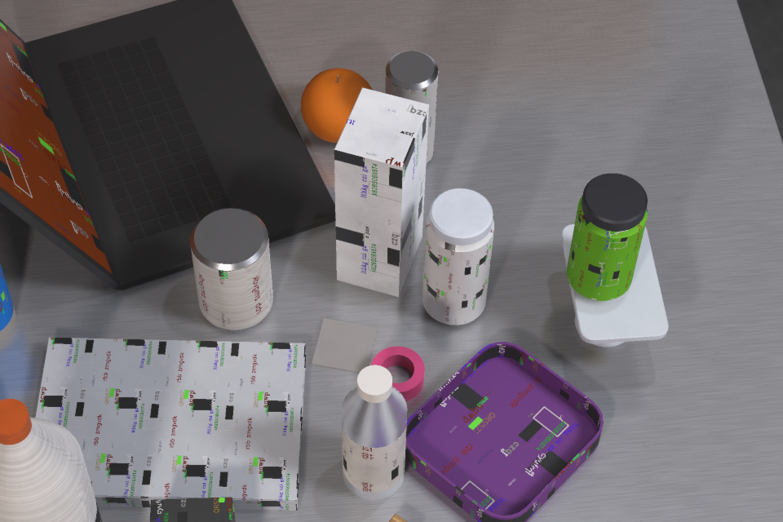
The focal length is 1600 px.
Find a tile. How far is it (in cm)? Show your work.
Location: (344, 346)
Edge pixels: (317, 341), (371, 350)
Span in the image = sqrt((371 - 317)^2 + (350 - 341)^2) = 55 px
Actual span ≈ 5.4 cm
Distance from the camera = focal length * actual span / span in the image = 1600 * 5.4 / 55 = 157.1 cm
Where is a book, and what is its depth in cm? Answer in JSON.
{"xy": [181, 418], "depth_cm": 150.4}
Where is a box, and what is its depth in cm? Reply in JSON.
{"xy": [380, 190], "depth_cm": 148.0}
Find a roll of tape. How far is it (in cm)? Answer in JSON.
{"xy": [407, 361], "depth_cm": 155.3}
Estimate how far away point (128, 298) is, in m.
1.60
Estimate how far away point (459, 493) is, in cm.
145.6
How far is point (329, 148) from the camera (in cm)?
172.3
